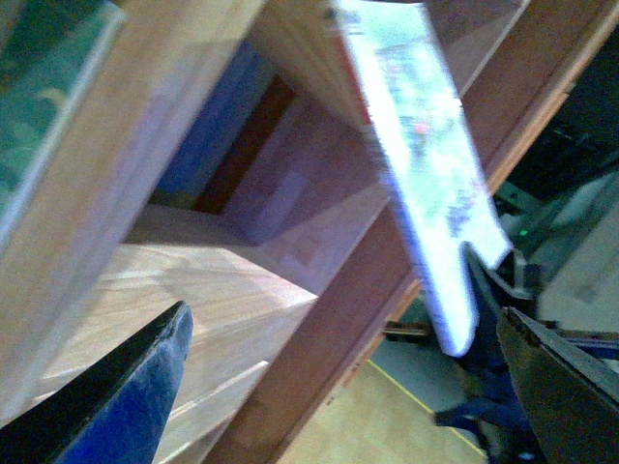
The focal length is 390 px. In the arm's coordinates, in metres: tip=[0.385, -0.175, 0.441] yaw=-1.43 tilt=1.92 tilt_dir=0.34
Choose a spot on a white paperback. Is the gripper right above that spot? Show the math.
White paperback: pixel (426, 164)
Spot straight below the gripper: below the image
Error right in the image ≈ 0.039 m
Error up in the image ≈ 0.174 m
Image right, in the arm's axes = (cos(yaw), sin(yaw)) = (cos(-1.43), sin(-1.43)) = (0.140, -0.990)
Image up, in the arm's axes = (-sin(yaw), cos(yaw)) = (0.990, 0.140)
Move = error right * image right + error up * image up = 0.039 * (0.140, -0.990) + 0.174 * (0.990, 0.140) = (0.178, -0.014) m
Target = tip + move = (0.385, -0.175) + (0.178, -0.014) = (0.563, -0.189) m
Length of the move = sqrt(0.178^2 + (-0.014)^2) = 0.179 m
Lined up (within 0.02 m)? 0.179 >= 0.02, so no
